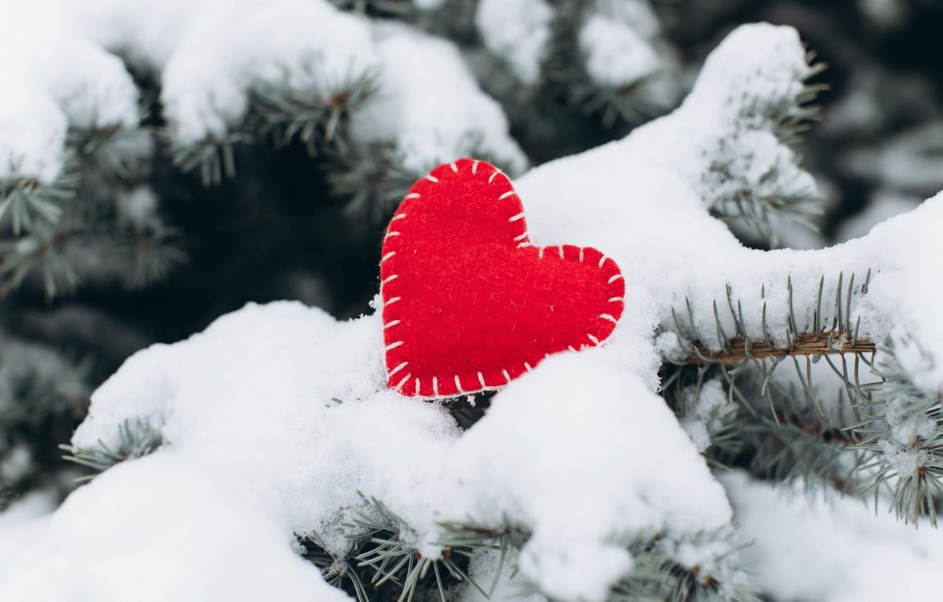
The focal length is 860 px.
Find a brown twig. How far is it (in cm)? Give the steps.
Position in the image: (769, 351)
Edges: (687, 358), (872, 343)
Size in the image = sqrt((872 - 687)^2 + (358 - 343)^2) = 186 px
Actual size: about 5.3 cm
Depth = focal length * actual size / size in the image = 860 * 5.3 / 186 = 24.5 cm
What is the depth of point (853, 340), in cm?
23.0
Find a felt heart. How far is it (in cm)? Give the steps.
Position in the image: (482, 287)
Edges: (382, 258), (614, 324)
Size in the image = sqrt((614 - 382)^2 + (324 - 258)^2) = 241 px
Actual size: about 7.2 cm
Depth = focal length * actual size / size in the image = 860 * 7.2 / 241 = 25.7 cm
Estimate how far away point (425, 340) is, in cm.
25.3
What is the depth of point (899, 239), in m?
0.223
